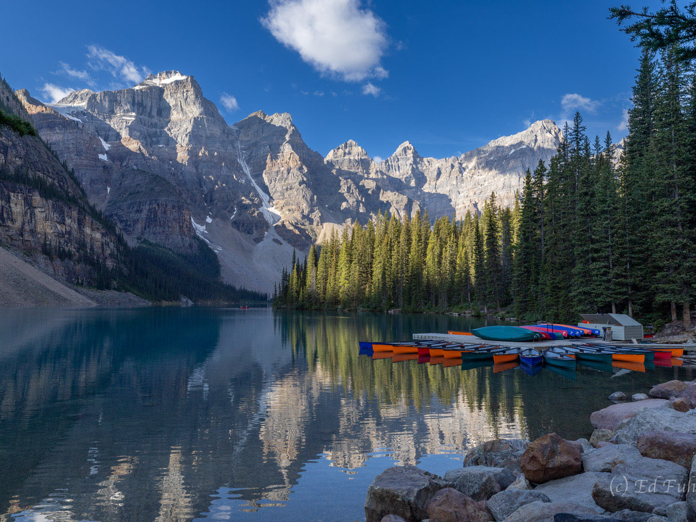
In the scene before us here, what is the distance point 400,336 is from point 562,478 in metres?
33.4

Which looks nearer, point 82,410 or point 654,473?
point 654,473

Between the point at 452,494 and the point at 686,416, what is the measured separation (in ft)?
19.3

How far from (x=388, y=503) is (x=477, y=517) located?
1.41 metres

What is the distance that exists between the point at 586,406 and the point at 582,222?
33.7 m

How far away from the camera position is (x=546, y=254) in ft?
177

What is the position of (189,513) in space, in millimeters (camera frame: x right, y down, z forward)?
(-2855, 4548, 7864)

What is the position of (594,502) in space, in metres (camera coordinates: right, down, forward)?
(3.48, 3.43, 6.29)

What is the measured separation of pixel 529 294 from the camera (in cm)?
5944

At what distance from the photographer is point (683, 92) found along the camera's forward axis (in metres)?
40.1

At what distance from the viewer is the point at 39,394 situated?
17.5 meters

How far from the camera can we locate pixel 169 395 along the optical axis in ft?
57.8

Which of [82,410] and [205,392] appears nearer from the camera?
[82,410]

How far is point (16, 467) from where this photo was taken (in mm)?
9919

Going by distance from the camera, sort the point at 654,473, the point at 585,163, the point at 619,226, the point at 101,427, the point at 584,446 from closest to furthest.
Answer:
the point at 654,473
the point at 584,446
the point at 101,427
the point at 619,226
the point at 585,163

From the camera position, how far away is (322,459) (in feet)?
35.0

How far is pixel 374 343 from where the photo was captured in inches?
1218

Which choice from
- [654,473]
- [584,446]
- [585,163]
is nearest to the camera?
[654,473]

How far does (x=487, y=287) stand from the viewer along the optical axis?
74021 mm

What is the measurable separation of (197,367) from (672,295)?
32994 mm

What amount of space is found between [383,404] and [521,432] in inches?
202

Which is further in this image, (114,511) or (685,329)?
(685,329)

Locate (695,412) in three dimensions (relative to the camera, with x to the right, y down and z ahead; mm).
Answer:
(8026, 3506, 10311)
